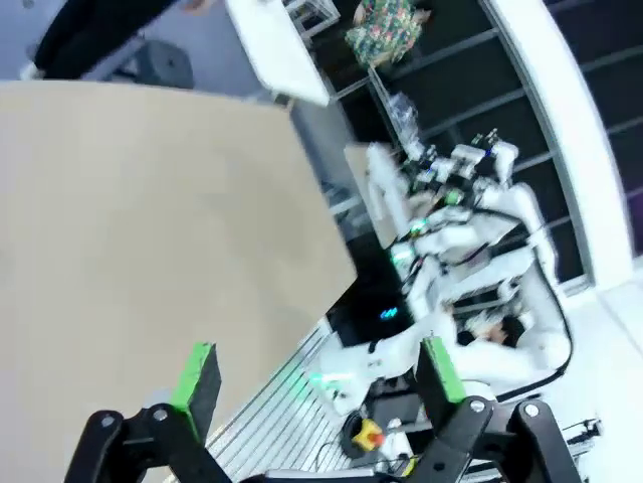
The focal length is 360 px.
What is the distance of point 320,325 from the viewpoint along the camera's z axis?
114.9 cm

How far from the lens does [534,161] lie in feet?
11.481

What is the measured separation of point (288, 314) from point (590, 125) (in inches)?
147.68

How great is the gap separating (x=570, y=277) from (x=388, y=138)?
2.740 meters

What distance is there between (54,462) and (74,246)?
26.8cm

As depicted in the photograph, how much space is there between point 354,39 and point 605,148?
2.748m

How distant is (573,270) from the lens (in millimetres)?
3561

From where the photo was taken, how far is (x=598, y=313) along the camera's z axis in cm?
299.8

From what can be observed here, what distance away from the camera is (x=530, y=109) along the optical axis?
334.2 centimetres

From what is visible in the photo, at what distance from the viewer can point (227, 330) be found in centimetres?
59.4

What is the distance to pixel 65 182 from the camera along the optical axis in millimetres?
402

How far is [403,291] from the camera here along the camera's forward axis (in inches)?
78.69

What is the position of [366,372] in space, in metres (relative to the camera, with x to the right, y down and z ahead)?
(0.127, 0.350, 0.977)

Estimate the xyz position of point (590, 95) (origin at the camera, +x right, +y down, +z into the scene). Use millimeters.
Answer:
(2723, -1539, 2738)

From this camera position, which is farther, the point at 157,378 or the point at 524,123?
the point at 524,123

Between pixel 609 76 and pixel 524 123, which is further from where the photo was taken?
pixel 524 123

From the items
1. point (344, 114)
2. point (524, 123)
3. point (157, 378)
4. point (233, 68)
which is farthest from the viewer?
point (344, 114)

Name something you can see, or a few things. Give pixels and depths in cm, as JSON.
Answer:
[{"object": "beige table", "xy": [132, 201], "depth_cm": 49.9}]
